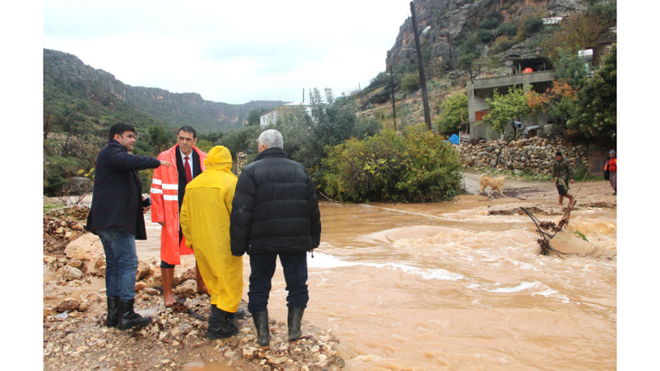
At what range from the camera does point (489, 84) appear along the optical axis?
92.3ft

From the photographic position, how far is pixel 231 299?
124 inches

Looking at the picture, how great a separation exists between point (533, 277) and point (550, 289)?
50 centimetres

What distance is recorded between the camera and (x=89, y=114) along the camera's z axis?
47875mm

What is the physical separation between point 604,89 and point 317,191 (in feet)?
43.3

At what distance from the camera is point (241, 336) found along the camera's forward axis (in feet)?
10.6

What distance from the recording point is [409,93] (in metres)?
53.5

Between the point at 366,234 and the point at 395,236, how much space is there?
2.61 ft

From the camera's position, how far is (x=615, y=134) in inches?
666

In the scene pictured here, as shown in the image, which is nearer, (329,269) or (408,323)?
(408,323)

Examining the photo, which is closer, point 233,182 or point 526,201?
point 233,182

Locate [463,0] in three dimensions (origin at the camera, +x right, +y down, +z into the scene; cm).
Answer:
(2295, -3182, 6644)

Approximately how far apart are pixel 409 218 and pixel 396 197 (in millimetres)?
4174

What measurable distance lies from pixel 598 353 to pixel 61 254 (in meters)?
7.31

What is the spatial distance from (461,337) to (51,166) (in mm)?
29205

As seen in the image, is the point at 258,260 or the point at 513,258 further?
the point at 513,258

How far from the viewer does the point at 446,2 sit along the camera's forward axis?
74.6 meters

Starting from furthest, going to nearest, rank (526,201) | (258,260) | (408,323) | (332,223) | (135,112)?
1. (135,112)
2. (526,201)
3. (332,223)
4. (408,323)
5. (258,260)

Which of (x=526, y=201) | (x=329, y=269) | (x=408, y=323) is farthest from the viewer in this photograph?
(x=526, y=201)

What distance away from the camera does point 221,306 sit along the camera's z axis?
10.3 feet

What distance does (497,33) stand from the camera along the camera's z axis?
54219 millimetres

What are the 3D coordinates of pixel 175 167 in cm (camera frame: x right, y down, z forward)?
(-153, -18, 384)

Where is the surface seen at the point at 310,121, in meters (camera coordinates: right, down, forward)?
(-0.92, -3.01, 18.22)
